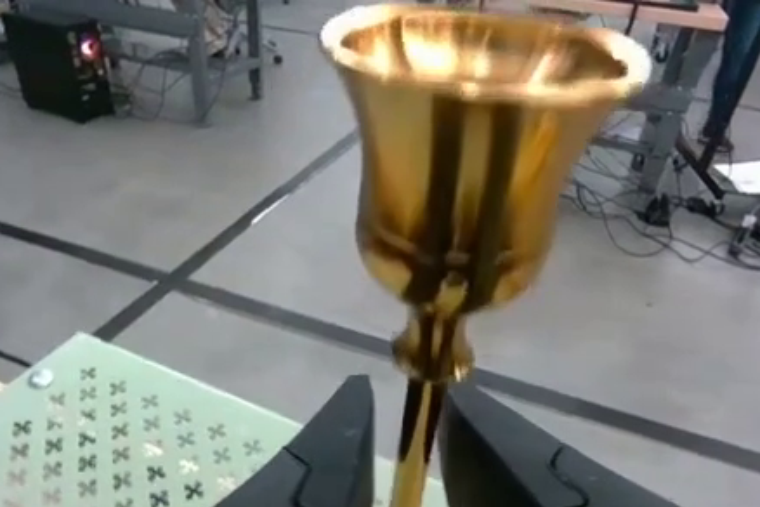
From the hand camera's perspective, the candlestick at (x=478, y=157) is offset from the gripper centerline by 5 cm up.
